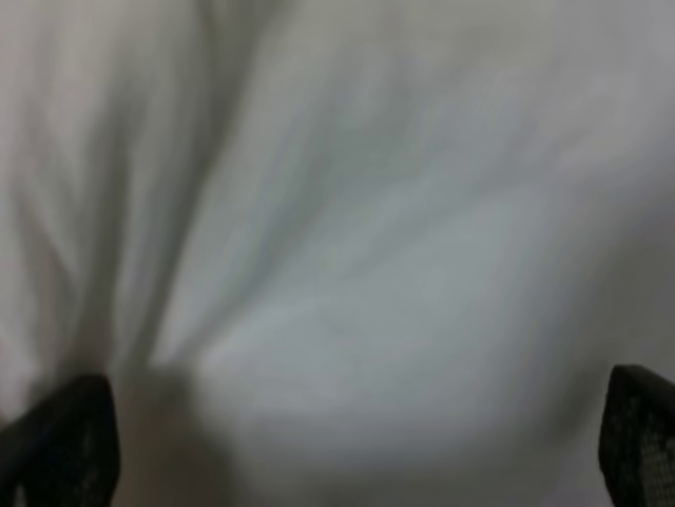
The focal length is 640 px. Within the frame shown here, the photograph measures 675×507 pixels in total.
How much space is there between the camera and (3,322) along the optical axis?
6.42 inches

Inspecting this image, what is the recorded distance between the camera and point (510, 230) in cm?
17.9

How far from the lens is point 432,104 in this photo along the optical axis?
16.9 centimetres

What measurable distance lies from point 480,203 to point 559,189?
0.073 ft

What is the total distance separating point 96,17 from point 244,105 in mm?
39

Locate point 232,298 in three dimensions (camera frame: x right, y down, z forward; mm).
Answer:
(-29, 12, 173)

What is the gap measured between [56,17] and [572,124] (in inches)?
5.22

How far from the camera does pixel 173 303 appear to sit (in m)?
0.172

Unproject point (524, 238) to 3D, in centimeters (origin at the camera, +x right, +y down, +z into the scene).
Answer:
(5.2, -0.4, 18.0)

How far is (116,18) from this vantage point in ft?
0.503

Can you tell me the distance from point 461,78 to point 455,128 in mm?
13

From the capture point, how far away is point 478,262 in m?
0.179

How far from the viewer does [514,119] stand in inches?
6.81

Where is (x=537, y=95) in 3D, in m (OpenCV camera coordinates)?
(0.052, -0.042, 0.172)

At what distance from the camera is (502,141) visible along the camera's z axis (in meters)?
0.174

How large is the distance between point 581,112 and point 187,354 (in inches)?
4.92

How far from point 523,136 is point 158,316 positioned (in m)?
0.109

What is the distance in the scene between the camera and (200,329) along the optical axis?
173 millimetres
